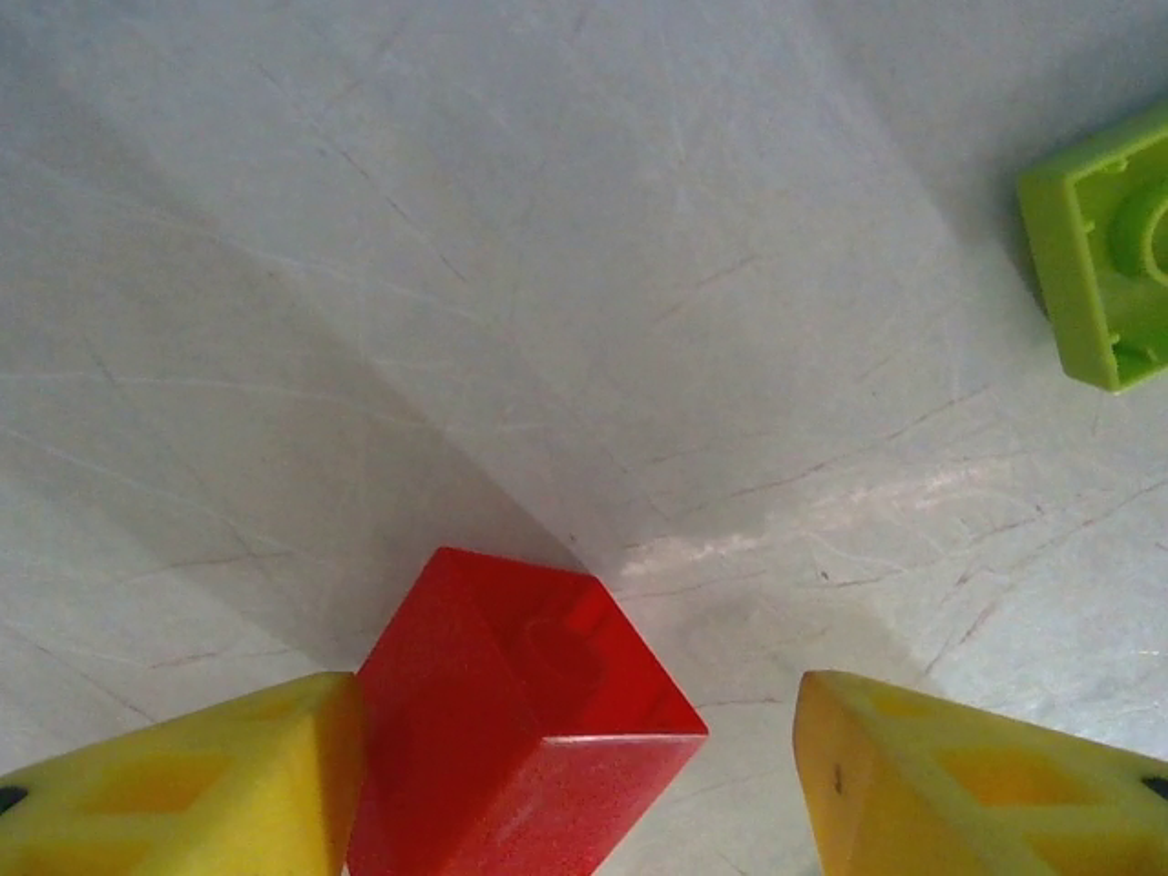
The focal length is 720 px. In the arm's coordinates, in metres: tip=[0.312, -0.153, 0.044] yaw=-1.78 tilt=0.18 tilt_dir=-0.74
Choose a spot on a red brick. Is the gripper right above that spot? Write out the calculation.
Red brick: pixel (521, 730)
Going straight down, the gripper lands at: (579, 711)
Gap right in the image ≈ -0.007 m
Gap up in the image ≈ 0.004 m
Image right, in the arm's axes = (cos(yaw), sin(yaw)) = (cos(-1.78), sin(-1.78)) = (-0.208, -0.978)
Image up, in the arm's axes = (-sin(yaw), cos(yaw)) = (0.978, -0.208)
Move = gap right × image right + gap up × image up = -0.007 × (-0.208, -0.978) + 0.004 × (0.978, -0.208) = (0.005, 0.006) m
Target = tip + move = (0.312, -0.153) + (0.005, 0.006) = (0.317, -0.147) m
Distance to move = √(0.005² + 0.006²) = 0.008 m
Lined up (within 0.02 m)? 0.008 < 0.02, so yes
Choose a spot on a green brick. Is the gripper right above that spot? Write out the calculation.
Green brick: pixel (1105, 256)
Going straight down, the gripper lands at: (579, 711)
Gap right in the image ≈ 0.072 m
Gap up in the image ≈ 0.055 m
Image right, in the arm's axes = (cos(yaw), sin(yaw)) = (cos(-1.78), sin(-1.78)) = (-0.208, -0.978)
Image up, in the arm's axes = (-sin(yaw), cos(yaw)) = (0.978, -0.208)
Move = gap right × image right + gap up × image up = 0.072 × (-0.208, -0.978) + 0.055 × (0.978, -0.208) = (0.039, -0.082) m
Target = tip + move = (0.312, -0.153) + (0.039, -0.082) = (0.351, -0.235) m
Distance to move = √(0.039² + (-0.082)²) = 0.091 m
Lined up (within 0.02 m)? 0.091 ≥ 0.02, so no
